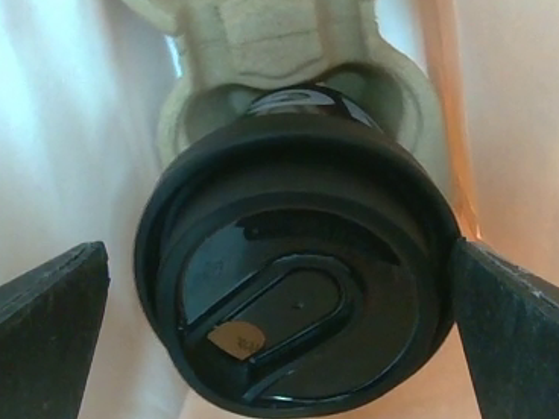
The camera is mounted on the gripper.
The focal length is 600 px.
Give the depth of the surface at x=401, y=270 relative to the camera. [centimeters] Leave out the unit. 13.6
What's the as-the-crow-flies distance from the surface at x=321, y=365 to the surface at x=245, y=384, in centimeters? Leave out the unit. 2.0
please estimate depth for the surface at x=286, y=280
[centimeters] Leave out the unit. 13.7
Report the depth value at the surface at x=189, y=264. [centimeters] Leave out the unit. 13.9
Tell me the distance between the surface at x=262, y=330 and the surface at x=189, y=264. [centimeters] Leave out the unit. 2.4
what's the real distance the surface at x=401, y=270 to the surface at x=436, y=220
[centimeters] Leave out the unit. 1.7
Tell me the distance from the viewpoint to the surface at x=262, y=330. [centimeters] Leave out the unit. 14.5
